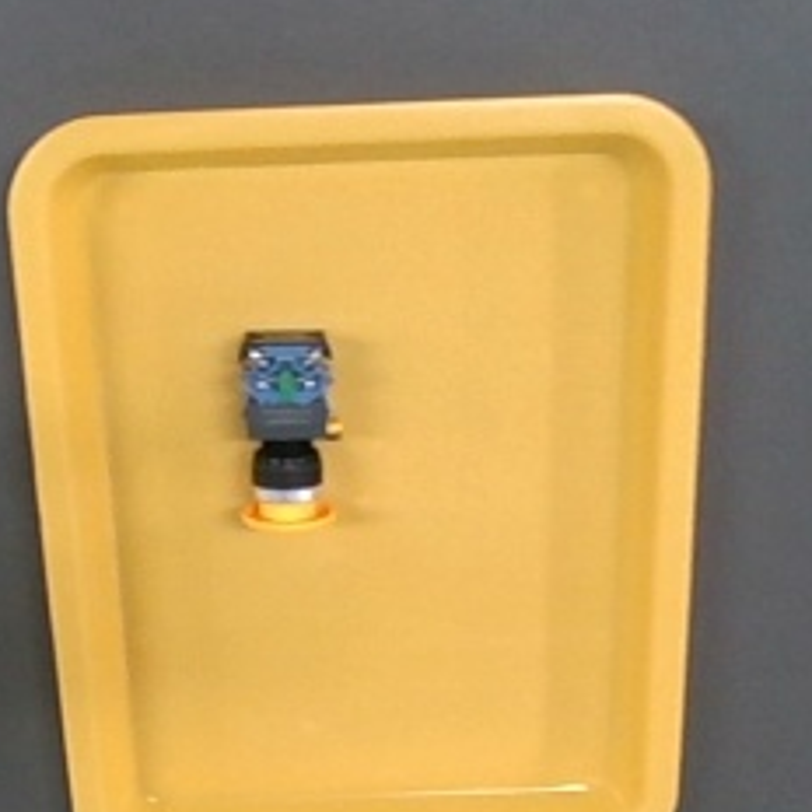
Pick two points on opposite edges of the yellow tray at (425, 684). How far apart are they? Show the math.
Actual size ≈ 26.5 cm
Edges: (39, 502), (693, 478)
Size in pixels = √((693 - 39)² + (502 - 478)²) = 654 px
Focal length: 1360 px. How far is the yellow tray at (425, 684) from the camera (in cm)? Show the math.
Distance from the camera = focal length × actual size / size in pixels = 1360 × 26.5 / 654 = 55.1 cm
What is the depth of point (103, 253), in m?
0.543
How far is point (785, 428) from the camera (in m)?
0.567
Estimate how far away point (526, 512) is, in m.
0.580
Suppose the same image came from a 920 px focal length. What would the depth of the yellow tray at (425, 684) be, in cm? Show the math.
Distance from the camera = focal length × actual size / size in pixels = 920 × 26.5 / 654 = 37.3 cm
